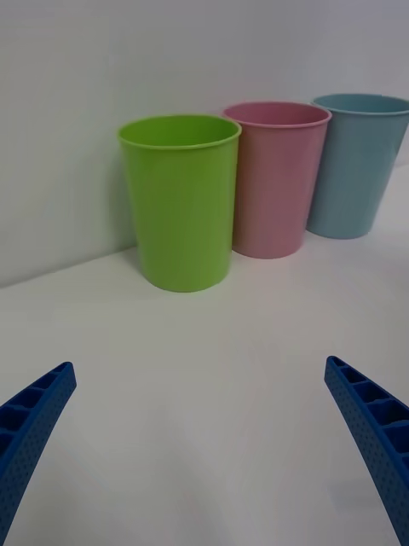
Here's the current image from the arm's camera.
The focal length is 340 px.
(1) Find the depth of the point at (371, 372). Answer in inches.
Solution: 15.3 in.
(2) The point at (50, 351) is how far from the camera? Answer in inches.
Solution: 17.1 in.
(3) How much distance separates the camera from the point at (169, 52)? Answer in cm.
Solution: 47.8 cm.
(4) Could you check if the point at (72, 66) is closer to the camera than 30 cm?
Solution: No.
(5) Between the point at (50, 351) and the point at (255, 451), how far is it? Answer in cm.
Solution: 28.2 cm.
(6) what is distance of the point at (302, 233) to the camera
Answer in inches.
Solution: 23.8 in.
